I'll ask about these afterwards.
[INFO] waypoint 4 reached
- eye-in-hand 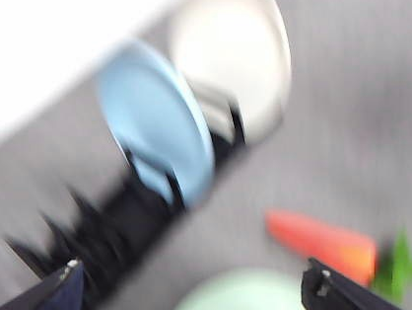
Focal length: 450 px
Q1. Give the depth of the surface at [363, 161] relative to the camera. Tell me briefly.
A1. The depth of the surface at [363, 161] is 59.5 cm.

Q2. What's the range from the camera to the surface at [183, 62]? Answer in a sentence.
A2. From the lens, the surface at [183, 62] is about 67.9 cm away.

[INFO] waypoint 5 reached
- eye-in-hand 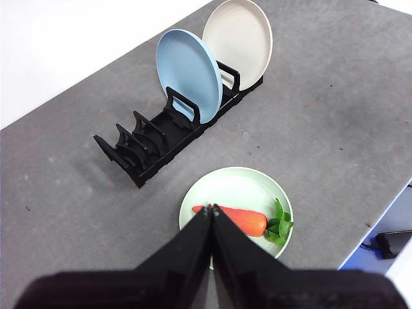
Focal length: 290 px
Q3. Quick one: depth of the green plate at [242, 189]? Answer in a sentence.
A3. The green plate at [242, 189] appears at a camera distance of 56.7 cm.

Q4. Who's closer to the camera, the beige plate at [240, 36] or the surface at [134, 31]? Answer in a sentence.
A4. Between the beige plate at [240, 36] and the surface at [134, 31], the one closer to the camera is the beige plate at [240, 36].

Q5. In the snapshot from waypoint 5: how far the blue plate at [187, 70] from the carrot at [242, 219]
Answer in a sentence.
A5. distance from the blue plate at [187, 70] to the carrot at [242, 219] is roughly 33.8 cm

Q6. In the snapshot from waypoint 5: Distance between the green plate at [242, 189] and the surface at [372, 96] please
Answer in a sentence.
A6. Between the green plate at [242, 189] and the surface at [372, 96], the distance is 37.8 cm.

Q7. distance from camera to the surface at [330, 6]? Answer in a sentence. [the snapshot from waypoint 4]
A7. The surface at [330, 6] lies at roughly 81.0 cm from the camera.

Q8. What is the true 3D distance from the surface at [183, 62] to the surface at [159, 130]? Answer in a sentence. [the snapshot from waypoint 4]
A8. The Euclidean distance from the surface at [183, 62] to the surface at [159, 130] measures 14.3 cm.

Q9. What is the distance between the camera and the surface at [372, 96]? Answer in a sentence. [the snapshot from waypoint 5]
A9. Looking through the camera, the surface at [372, 96] is about 66.6 cm away.

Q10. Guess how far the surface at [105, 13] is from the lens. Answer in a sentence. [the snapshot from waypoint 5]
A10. The distance from the camera to the surface at [105, 13] is 77.1 cm.

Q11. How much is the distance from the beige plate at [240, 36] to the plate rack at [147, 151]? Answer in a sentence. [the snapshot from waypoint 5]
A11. The segment joining the beige plate at [240, 36] and the plate rack at [147, 151] has a length of 34.4 cm.

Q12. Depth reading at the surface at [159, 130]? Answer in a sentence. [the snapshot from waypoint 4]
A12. The surface at [159, 130] has a depth from the camera of 58.6 cm.

